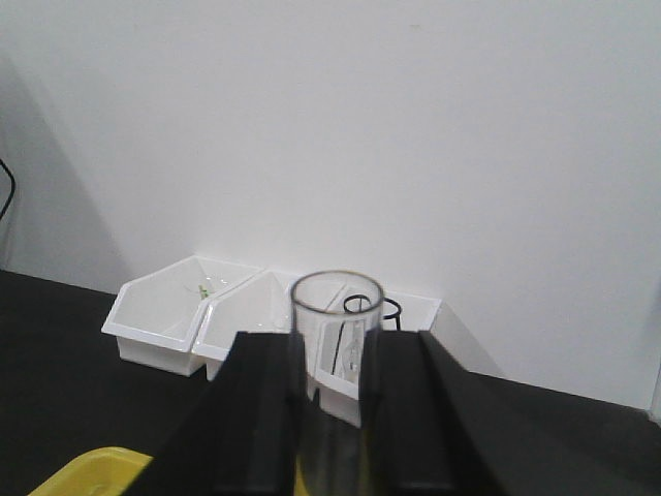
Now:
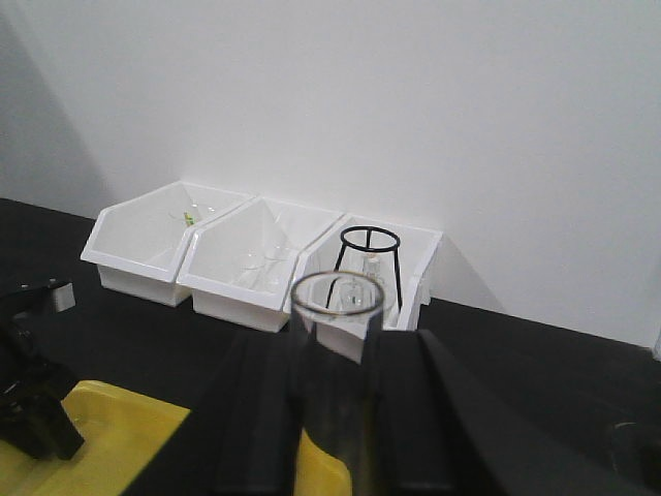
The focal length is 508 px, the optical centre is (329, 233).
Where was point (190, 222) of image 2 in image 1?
[205, 294]
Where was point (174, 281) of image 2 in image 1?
[189, 351]
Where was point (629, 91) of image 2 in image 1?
[602, 170]
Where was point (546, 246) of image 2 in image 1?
[539, 312]
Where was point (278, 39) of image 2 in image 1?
[286, 129]
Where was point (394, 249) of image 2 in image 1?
[396, 316]
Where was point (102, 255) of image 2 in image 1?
[122, 327]
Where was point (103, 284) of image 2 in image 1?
[122, 356]
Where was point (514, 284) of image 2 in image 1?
[512, 349]
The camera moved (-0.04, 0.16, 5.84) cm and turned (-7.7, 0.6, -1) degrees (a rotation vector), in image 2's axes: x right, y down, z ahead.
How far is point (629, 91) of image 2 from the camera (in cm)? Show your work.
Match in image 1: (602, 170)
Lens distortion: small
Corrected for the turn = (602, 170) rotated by (7.7, -0.6, 1) degrees = (604, 105)
Parallax in x = 604 - 629 = -25 px
Pixels from centre = 604 - 329 = 275 px
Depth = (focal length * move right - pixels from centre * move ahead) / parallax = (508 * (-0.04) - 275 * 5.84) / (-25) = (-20.32 - 1606) / (-25) = -1626.32 / (-25) = 65.1 cm
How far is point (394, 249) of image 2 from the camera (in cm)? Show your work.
Match in image 1: (396, 316)
Lens distortion: small
Corrected for the turn = (396, 316) rotated by (7.7, -0.6, 1) degrees = (389, 248)
Parallax in x = 389 - 394 = -5 px, too small to triangulate
Depth by eye ≈ 66.8 cm
